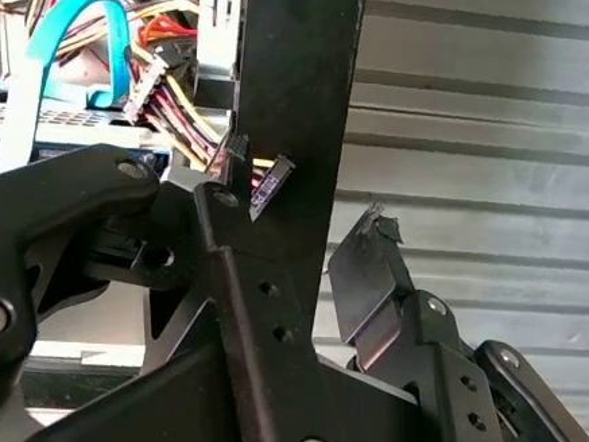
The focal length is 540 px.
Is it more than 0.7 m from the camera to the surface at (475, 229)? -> no
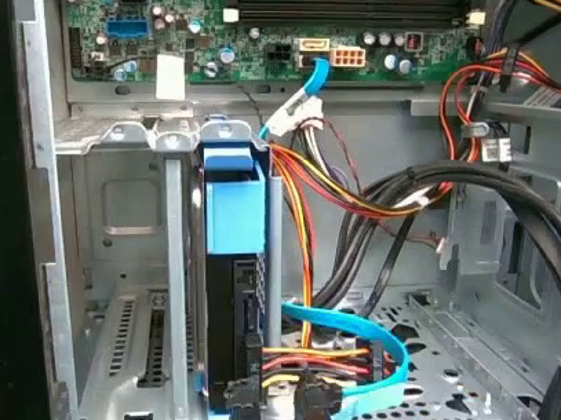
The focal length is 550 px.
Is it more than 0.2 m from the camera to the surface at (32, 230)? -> no
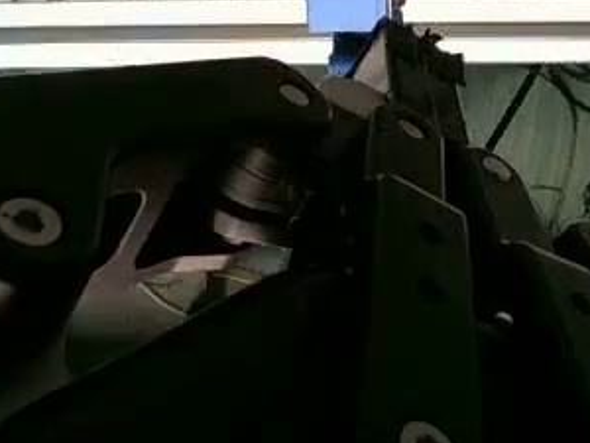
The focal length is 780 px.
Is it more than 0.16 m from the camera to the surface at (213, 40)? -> yes
